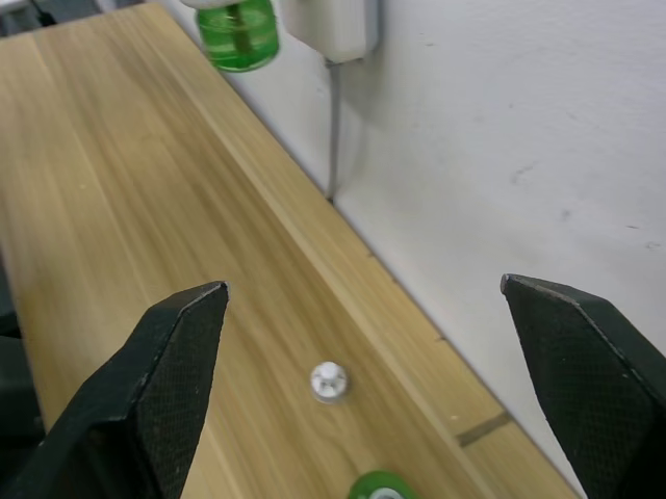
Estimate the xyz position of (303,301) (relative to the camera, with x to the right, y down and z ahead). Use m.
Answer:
(-0.024, 0.046, 0.330)

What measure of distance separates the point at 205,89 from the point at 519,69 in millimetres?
436

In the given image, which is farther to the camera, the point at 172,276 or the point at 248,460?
the point at 172,276

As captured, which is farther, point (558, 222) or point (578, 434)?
point (558, 222)

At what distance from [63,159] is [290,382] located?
1.196 ft

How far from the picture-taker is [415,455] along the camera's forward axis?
10.40 inches

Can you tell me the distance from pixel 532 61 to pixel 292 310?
0.773ft

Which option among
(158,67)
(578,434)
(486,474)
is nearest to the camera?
(578,434)

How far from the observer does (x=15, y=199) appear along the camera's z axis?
1.353 feet

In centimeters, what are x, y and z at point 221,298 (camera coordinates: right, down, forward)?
(-2.7, 1.3, 9.8)

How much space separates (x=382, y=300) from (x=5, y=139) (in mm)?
468

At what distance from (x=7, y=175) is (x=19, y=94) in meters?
0.15

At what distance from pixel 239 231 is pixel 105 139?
0.22 meters

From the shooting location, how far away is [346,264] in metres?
0.35

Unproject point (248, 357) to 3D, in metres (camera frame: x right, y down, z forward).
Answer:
(-0.064, 0.084, 0.306)

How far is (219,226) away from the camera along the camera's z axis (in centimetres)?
38.6

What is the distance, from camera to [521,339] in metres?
0.10

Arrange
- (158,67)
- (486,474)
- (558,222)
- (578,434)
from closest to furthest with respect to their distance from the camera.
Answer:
(578,434) → (558,222) → (486,474) → (158,67)

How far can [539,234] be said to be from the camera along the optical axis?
19.2 centimetres

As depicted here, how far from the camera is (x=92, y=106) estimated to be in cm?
50.0

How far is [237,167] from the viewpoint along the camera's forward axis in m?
0.43

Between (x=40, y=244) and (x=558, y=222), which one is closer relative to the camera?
(x=558, y=222)

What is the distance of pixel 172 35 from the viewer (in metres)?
0.59
